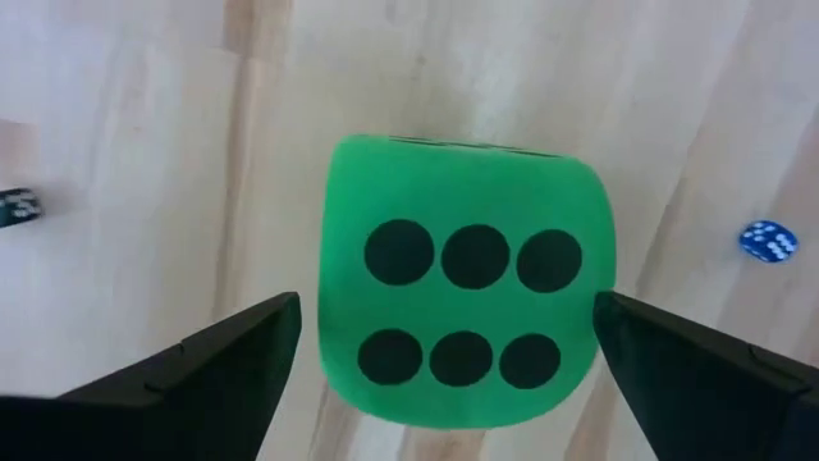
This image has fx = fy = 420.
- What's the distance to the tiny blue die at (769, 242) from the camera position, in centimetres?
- Depth: 17.9 centimetres.
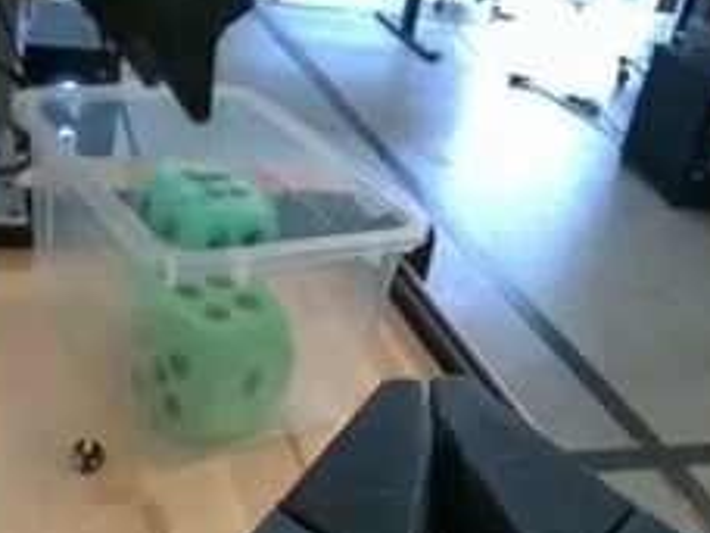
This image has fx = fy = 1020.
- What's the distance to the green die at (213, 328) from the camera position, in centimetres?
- Depth: 56.0 centimetres.
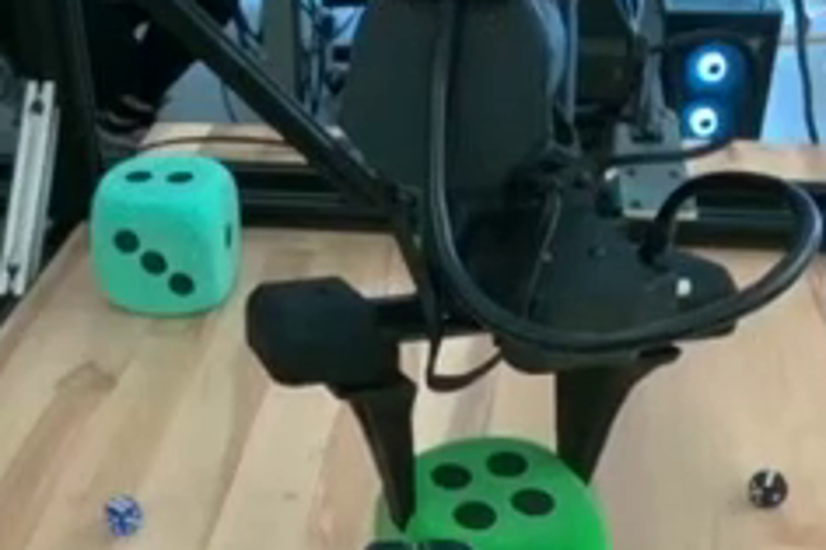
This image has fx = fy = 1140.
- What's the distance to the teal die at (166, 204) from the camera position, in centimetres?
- Depth: 69.6 centimetres.
